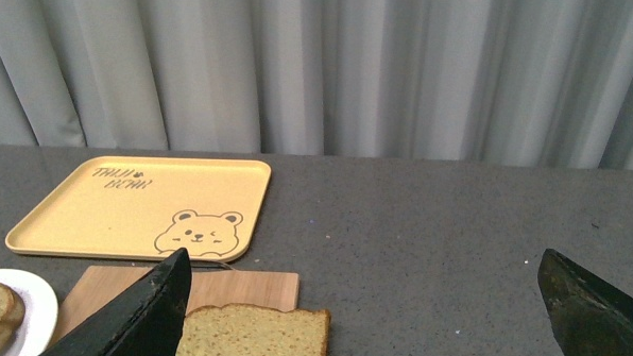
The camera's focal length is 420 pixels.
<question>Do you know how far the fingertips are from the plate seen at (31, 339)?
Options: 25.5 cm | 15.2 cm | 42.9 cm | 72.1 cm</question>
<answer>42.9 cm</answer>
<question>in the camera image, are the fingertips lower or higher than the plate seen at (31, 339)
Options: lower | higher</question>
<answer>higher</answer>
